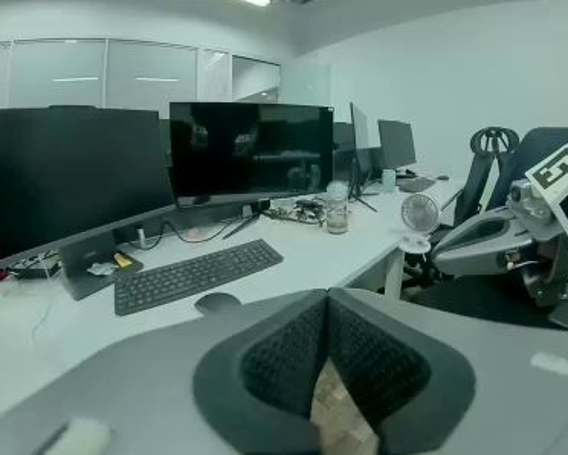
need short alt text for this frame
Gripper view of an office desk with monitors
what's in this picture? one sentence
A gripper's dark jaws point at an office desk with several black monitors, a keyboard, a mouse, some cables and a small fan, with chairs off to the right.
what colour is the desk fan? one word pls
White
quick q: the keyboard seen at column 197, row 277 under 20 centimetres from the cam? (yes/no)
No.
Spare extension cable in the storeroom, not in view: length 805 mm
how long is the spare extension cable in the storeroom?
The spare extension cable is 805 mm long.
